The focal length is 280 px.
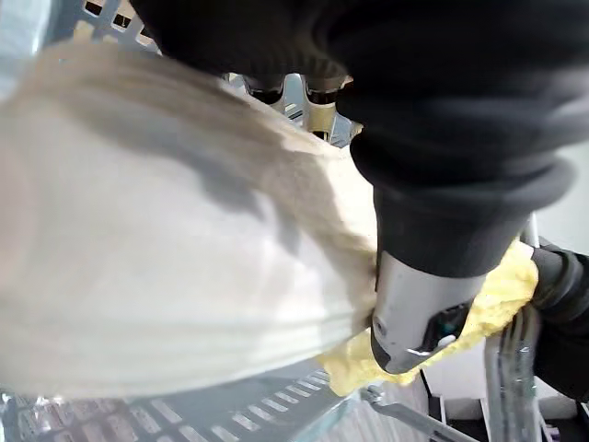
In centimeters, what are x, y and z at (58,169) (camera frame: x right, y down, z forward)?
(-5.7, -1.4, 6.5)

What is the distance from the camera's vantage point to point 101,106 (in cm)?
7.0

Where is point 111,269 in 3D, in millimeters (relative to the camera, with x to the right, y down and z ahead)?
(-47, 10, 69)

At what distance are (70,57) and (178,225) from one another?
53mm

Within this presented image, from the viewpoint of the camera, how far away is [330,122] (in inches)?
5.93

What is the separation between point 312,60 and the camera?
0.242 feet

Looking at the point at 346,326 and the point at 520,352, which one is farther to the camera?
the point at 520,352

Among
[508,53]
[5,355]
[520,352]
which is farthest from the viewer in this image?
[520,352]

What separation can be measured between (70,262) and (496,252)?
105 mm

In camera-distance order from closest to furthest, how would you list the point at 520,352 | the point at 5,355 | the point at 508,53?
the point at 508,53 → the point at 5,355 → the point at 520,352

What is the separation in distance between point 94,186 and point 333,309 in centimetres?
7.5

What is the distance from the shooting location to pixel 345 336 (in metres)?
0.10

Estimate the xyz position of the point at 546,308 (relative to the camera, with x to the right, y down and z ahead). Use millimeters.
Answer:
(132, 43, 151)

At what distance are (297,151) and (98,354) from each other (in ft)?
0.27

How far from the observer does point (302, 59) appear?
7.4 cm

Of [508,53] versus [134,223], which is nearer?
[508,53]

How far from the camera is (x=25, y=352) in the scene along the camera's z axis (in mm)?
70

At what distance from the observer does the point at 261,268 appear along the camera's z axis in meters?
0.08

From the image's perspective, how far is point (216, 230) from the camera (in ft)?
0.25

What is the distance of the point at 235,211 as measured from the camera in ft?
0.26

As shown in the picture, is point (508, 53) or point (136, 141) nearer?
point (508, 53)

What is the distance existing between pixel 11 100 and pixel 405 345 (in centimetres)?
12.6
